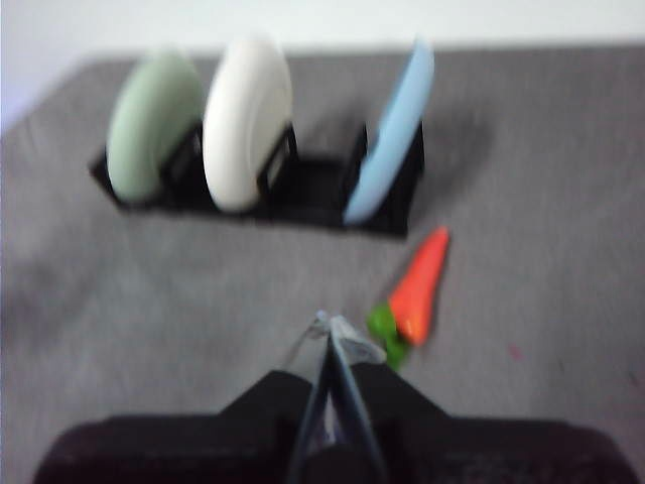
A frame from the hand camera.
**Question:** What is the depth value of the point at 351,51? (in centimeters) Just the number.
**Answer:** 78.3

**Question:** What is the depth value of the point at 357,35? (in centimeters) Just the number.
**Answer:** 76.6

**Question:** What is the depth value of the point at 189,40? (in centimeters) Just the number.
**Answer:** 87.4

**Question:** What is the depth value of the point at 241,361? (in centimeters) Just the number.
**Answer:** 44.9

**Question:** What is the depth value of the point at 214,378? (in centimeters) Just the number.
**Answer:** 44.3

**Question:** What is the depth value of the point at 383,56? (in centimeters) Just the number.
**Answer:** 74.9

